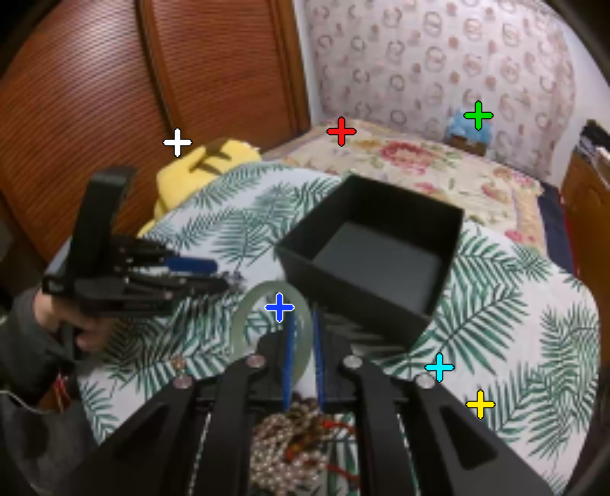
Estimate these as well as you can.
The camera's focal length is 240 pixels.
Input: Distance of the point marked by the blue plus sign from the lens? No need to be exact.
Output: 0.21 m
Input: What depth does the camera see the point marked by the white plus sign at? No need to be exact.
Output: 0.74 m
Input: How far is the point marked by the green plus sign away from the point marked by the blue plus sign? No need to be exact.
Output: 2.04 m
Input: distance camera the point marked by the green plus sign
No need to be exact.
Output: 1.18 m
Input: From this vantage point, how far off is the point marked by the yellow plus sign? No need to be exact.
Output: 0.12 m
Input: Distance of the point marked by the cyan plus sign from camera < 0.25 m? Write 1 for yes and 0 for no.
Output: 1
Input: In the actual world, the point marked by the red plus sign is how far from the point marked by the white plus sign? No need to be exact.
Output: 0.85 m
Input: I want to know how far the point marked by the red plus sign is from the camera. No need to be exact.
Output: 1.16 m
